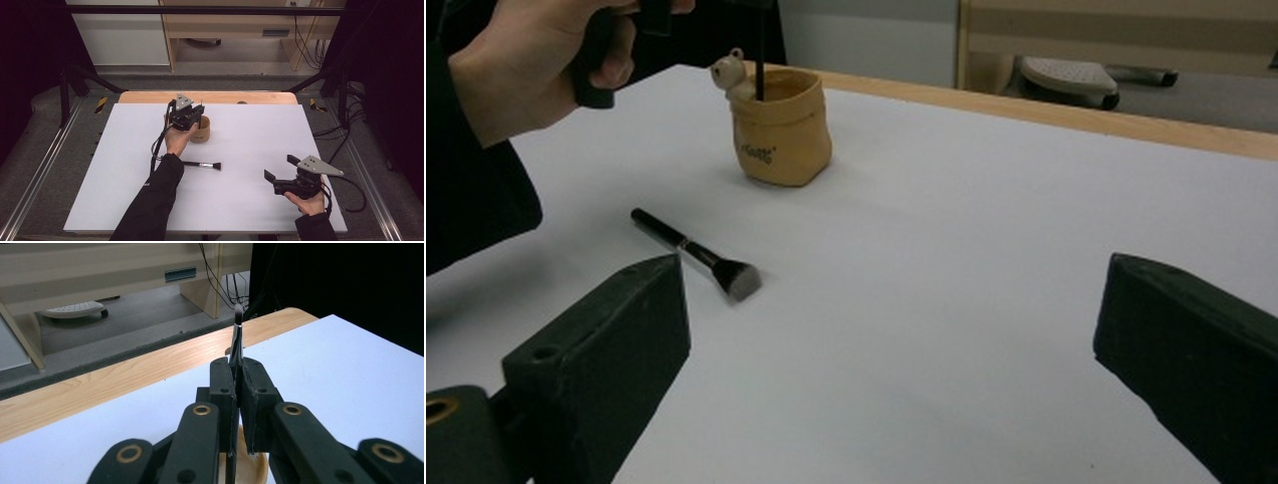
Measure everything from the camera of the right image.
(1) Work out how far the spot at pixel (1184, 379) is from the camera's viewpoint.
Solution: 0.073 m
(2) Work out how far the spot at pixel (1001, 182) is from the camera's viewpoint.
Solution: 0.348 m
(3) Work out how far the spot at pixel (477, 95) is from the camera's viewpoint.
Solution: 0.252 m
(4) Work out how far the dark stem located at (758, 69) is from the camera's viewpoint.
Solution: 0.345 m
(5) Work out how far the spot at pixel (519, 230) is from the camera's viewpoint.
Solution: 0.290 m
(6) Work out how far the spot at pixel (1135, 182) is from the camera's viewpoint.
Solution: 0.329 m
